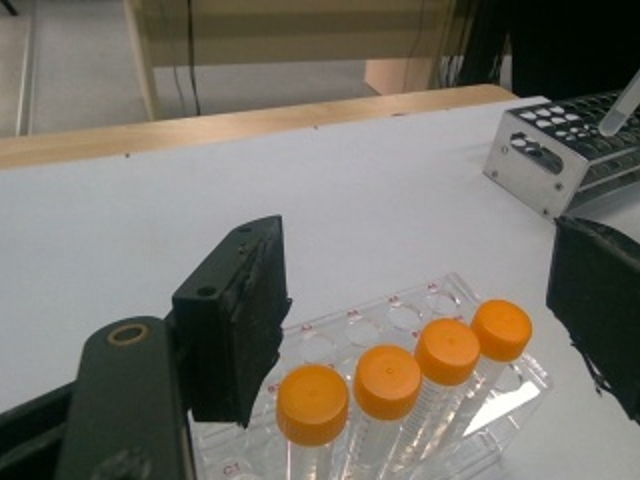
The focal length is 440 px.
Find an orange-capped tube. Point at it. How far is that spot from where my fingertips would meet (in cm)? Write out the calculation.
Where the fingertips would meet: pixel (412, 247), depth ≈ 11.2 cm
Orange-capped tube: pixel (313, 395), depth ≈ 12.4 cm
Forward = object depth - fingertip depth = 12.4 - 11.2 = 1.2 cm
Right of the fingertips ≈ -2.7 cm
Down from the fingertips ≈ 4.2 cm
Straight-line distance = √(forward² + right² + down²) = √(1.2² + (-2.7)² + 4.2²) = 5.1 cm
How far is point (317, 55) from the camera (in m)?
1.623
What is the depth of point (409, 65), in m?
1.813
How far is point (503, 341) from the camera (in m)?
0.150
